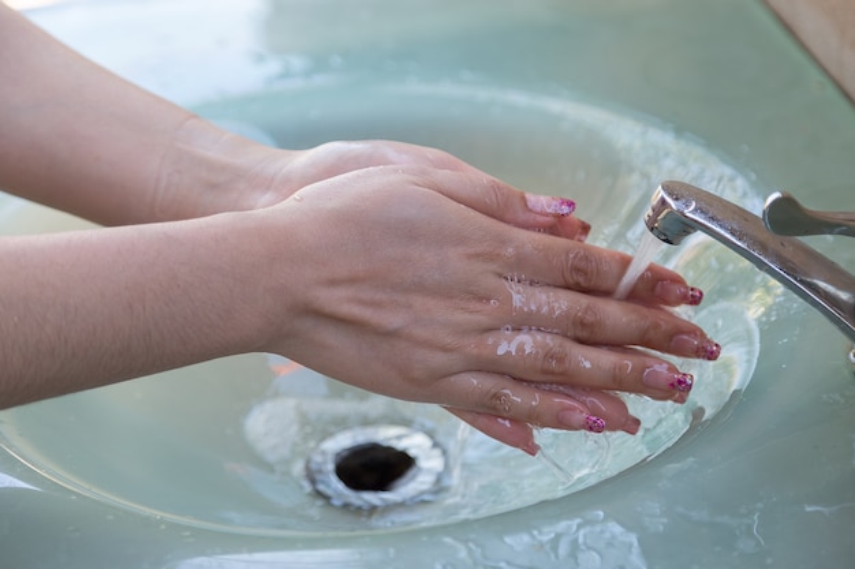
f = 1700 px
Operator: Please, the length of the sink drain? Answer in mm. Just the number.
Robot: 62
